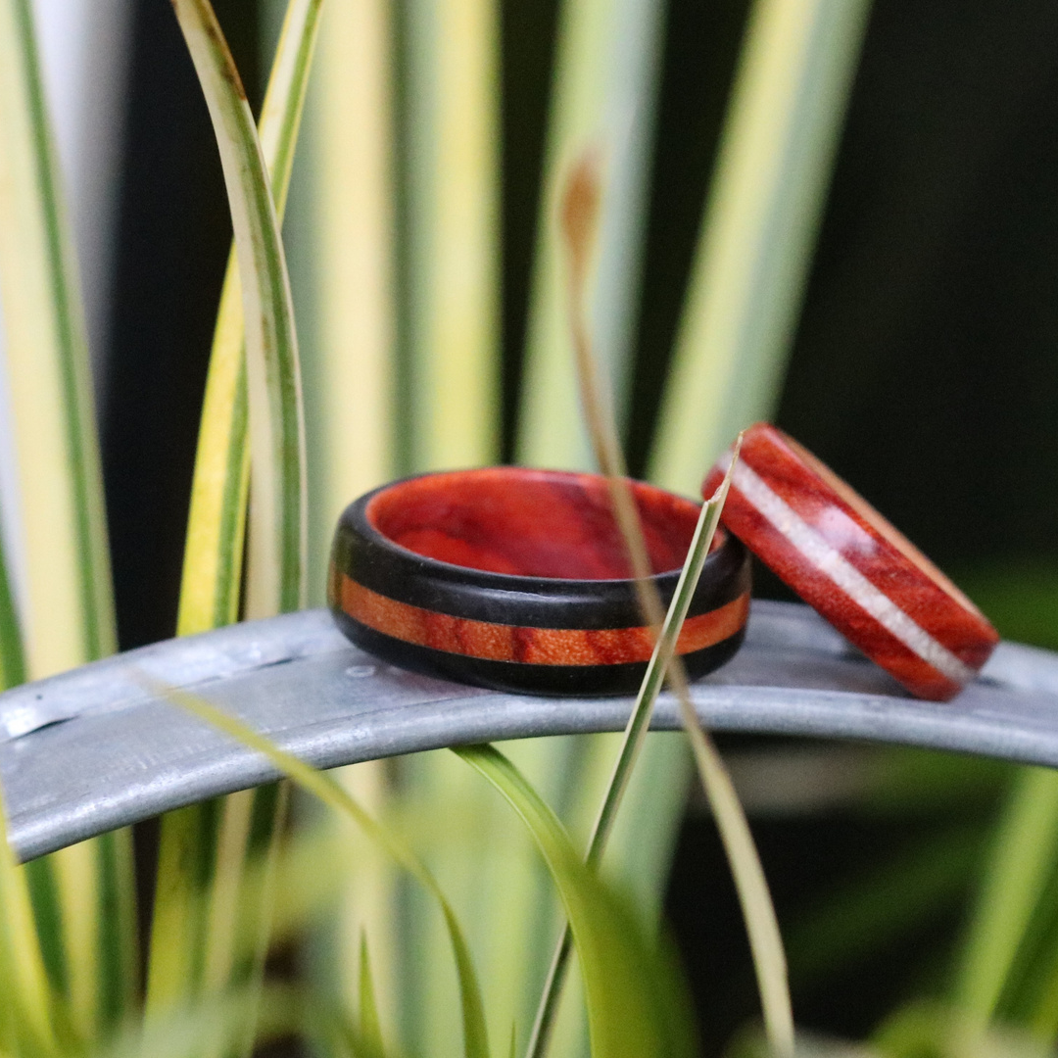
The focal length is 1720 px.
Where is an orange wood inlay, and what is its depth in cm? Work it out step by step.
Location: (527, 638)
Edge pixels: (341, 607), (745, 625)
Size in pixels = √((745 − 341)² + (625 − 607)²) = 404 px
Real size ≈ 2.2 cm
Depth = focal length × real size / size in pixels = 1720 × 2.2 / 404 = 9.4 cm
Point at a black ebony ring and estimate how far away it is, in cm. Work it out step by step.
Location: (523, 580)
Edge pixels: (332, 562), (745, 601)
Size in pixels = √((745 − 332)² + (601 − 562)²) = 415 px
Real size ≈ 2.3 cm
Depth = focal length × real size / size in pixels = 1720 × 2.3 / 415 = 9.5 cm
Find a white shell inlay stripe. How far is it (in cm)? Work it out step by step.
Location: (845, 575)
Edge pixels: (734, 471), (967, 684)
Size in pixels = √((967 − 734)² + (684 − 471)²) = 316 px
Real size ≈ 1.8 cm
Depth = focal length × real size / size in pixels = 1720 × 1.8 / 316 = 9.8 cm
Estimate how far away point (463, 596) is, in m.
0.09
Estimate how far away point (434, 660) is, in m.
0.10
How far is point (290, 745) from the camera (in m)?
0.09
